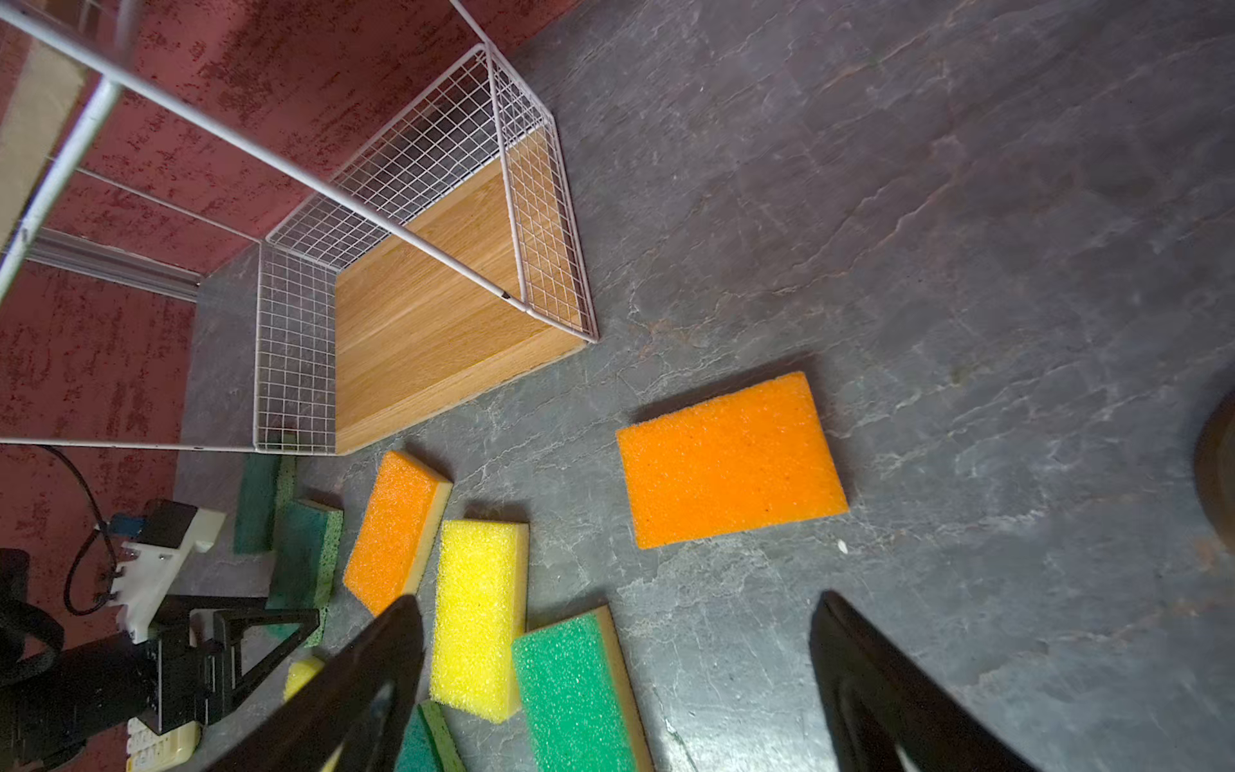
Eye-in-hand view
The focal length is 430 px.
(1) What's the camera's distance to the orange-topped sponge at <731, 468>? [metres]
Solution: 0.239 m
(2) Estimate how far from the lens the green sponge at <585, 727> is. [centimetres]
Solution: 25.4 cm
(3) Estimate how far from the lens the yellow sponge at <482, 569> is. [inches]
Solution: 12.0 in
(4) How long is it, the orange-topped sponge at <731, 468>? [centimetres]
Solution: 11.2 cm
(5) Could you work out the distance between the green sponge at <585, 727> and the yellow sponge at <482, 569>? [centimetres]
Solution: 11.2 cm
